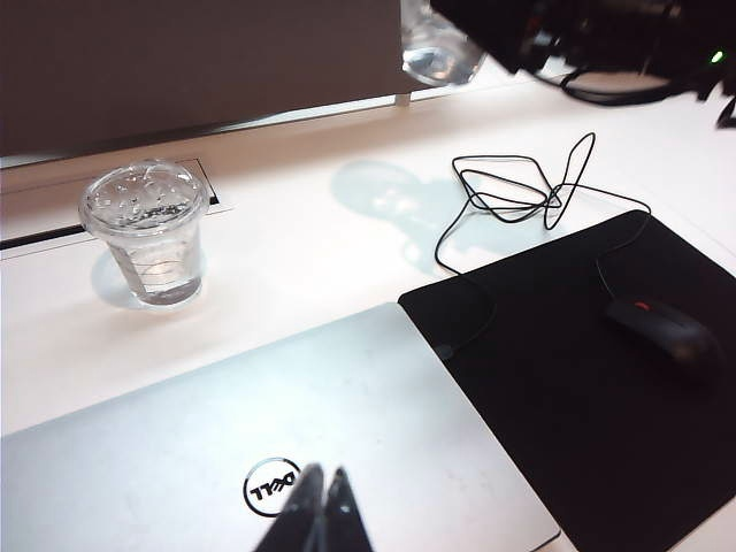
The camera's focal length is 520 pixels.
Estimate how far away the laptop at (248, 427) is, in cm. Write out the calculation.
Actual span ≈ 33.3 cm
Opposite edges: (29, 427), (488, 427)
Span in the image = 488 − 29 = 459 px
Distance = focal length × actual span / span in the image = 520 × 33.3 / 459 = 37.7 cm
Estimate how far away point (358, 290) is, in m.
0.519
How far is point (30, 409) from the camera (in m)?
0.399
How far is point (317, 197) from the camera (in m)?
0.617
